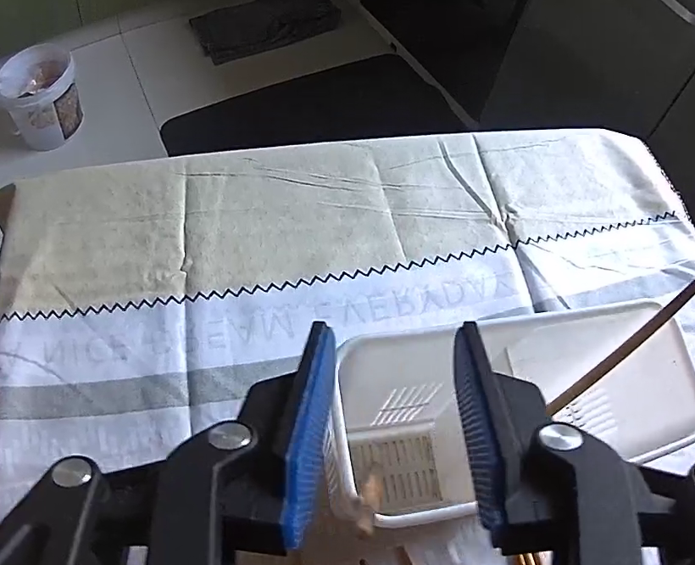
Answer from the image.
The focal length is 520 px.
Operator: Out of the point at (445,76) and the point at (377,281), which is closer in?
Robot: point at (377,281)
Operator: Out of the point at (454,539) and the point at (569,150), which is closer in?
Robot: point at (454,539)
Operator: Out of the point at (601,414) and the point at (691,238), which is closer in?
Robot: point at (601,414)
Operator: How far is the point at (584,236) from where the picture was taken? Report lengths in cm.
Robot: 41.0
